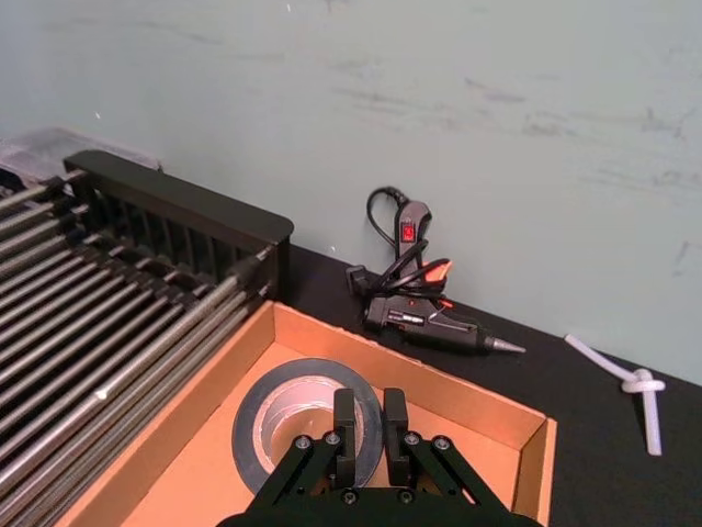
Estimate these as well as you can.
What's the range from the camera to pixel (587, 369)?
About 33.8 cm.
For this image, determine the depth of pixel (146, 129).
I'd estimate 44.6 cm.
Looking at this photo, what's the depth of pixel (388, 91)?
I'd estimate 31.2 cm.
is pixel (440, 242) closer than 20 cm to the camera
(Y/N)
N
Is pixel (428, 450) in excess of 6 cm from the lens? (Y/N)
Y
